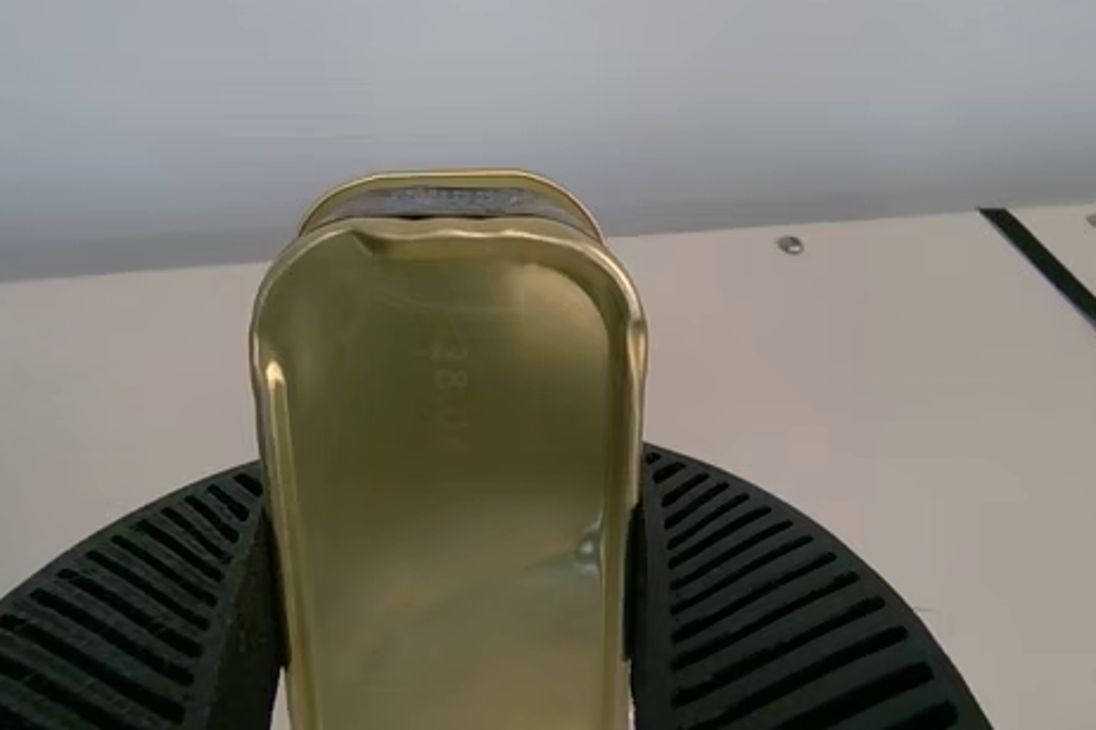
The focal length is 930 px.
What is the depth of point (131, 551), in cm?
10.8
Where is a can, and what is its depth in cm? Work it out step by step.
Pixel: (447, 328)
Edges: (266, 506), (634, 506)
Apparent size = 634 - 266 = 368 px
Physical size: about 4.5 cm
Distance from the camera = focal length * physical size / apparent size = 930 * 4.5 / 368 = 11.4 cm
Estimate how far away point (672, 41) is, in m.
0.471
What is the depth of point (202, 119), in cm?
41.4
